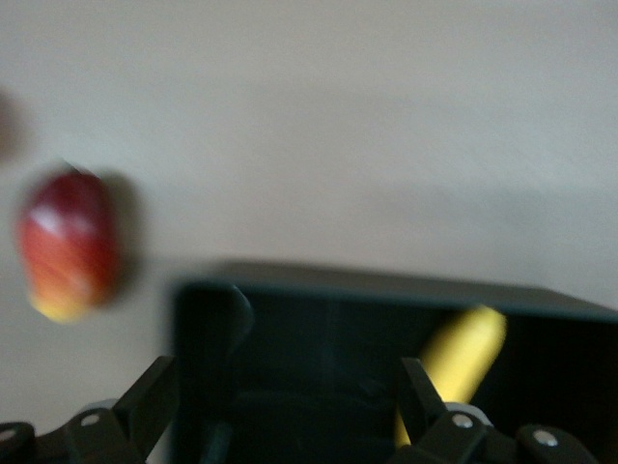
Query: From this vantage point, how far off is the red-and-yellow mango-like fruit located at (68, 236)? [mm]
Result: ~264 millimetres
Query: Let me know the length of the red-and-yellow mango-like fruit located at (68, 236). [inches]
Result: ~4.1 inches
